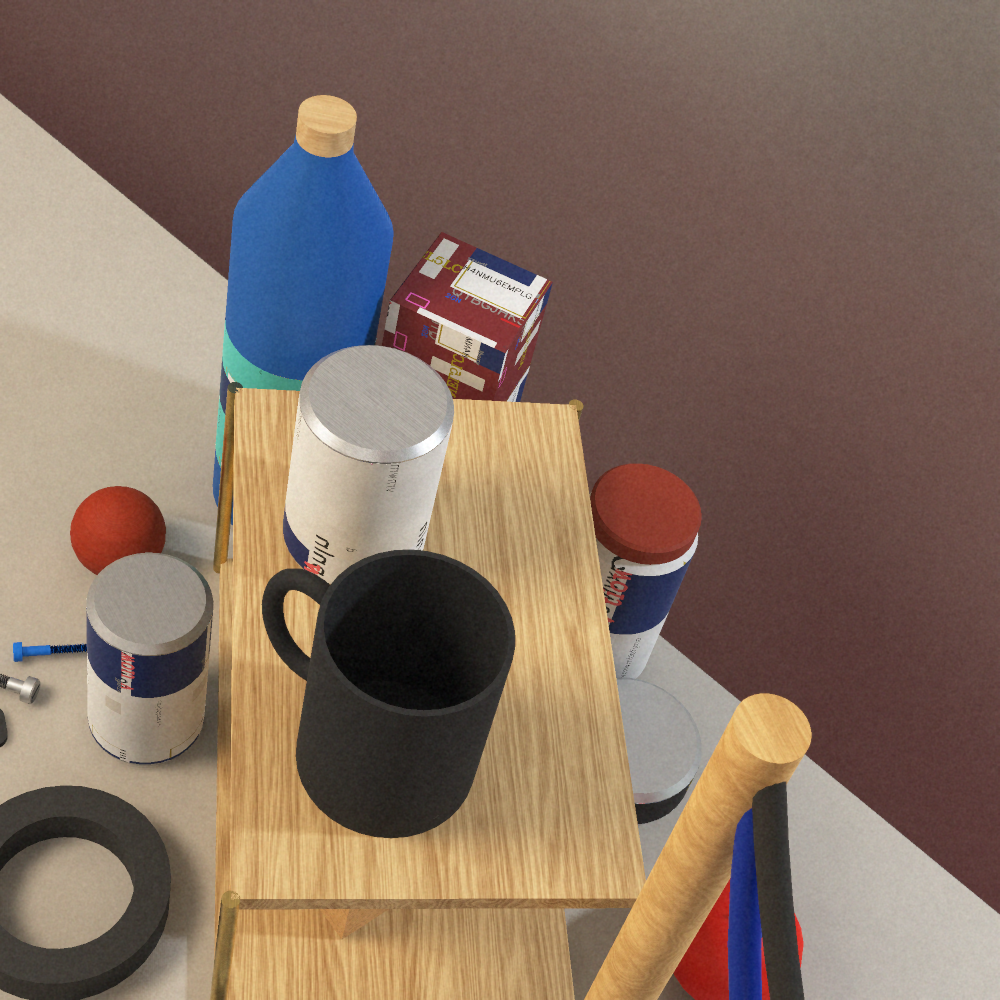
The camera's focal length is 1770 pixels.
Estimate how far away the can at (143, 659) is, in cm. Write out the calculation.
Physical size ~ 6.4 cm
Endpoints: (87, 659), (208, 659)
Size in pixels = 208 - 87 = 121 px
Distance = focal length * physical size / size in pixels = 1770 * 6.4 / 121 = 93.6 cm
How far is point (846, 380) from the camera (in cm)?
133.1
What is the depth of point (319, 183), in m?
0.924
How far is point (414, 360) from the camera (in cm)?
85.9
